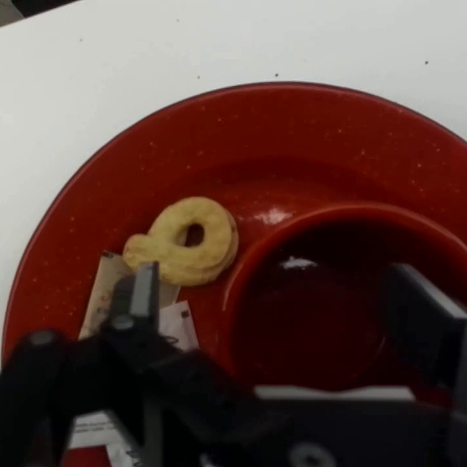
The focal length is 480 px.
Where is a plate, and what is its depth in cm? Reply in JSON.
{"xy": [281, 148], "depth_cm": 23.2}
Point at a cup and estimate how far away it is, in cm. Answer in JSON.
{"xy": [301, 336], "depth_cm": 24.3}
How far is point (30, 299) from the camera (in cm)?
23.8
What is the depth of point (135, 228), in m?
0.242
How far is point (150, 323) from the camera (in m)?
0.124
